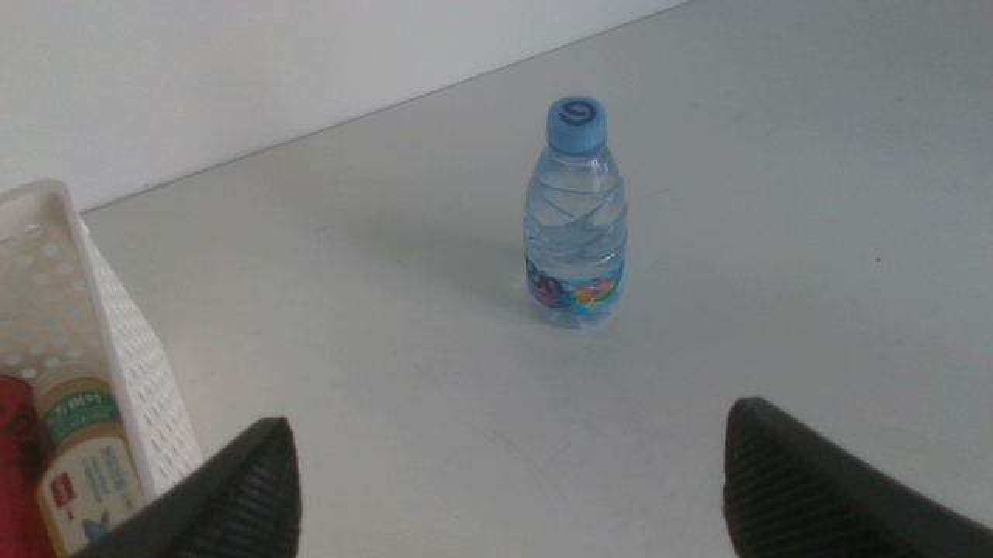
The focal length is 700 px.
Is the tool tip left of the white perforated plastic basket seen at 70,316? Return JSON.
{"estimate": false}
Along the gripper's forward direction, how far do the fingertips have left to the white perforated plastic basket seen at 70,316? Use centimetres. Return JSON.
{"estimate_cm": 29.3}
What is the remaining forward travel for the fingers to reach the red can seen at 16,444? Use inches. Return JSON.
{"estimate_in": 9.4}
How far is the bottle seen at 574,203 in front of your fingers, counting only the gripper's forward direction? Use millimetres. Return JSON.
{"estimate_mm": 273}
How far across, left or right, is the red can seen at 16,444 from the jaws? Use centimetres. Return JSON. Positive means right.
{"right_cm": -27.5}
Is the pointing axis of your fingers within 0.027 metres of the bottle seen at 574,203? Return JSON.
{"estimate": false}
